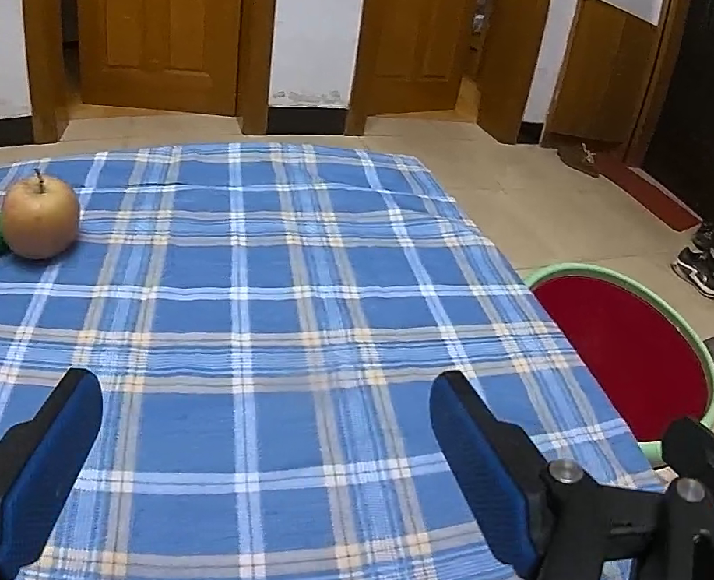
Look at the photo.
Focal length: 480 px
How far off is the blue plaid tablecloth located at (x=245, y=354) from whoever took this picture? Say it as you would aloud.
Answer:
Two hundred ninety-nine millimetres
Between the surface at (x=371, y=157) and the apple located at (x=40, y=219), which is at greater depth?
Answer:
The surface at (x=371, y=157)
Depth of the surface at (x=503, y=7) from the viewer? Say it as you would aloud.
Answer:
Two thousand one hundred nine millimetres
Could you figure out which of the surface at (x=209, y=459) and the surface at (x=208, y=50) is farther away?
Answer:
The surface at (x=208, y=50)
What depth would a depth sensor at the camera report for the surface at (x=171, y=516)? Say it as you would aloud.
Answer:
Two hundred six millimetres
